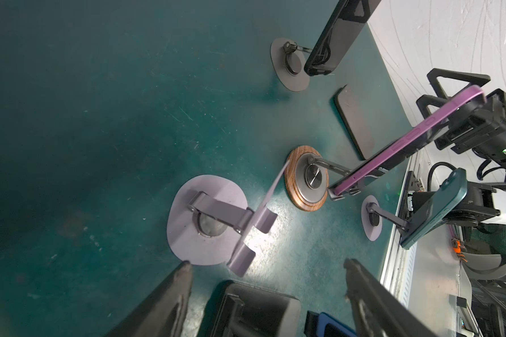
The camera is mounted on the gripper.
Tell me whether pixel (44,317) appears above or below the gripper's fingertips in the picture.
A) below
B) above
A) below
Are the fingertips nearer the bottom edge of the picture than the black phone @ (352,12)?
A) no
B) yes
B) yes
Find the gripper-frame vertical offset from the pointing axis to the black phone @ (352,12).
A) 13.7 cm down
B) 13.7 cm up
B) 13.7 cm up
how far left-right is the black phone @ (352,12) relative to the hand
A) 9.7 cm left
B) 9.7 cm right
B) 9.7 cm right
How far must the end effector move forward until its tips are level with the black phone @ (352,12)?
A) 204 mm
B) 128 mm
A) 204 mm
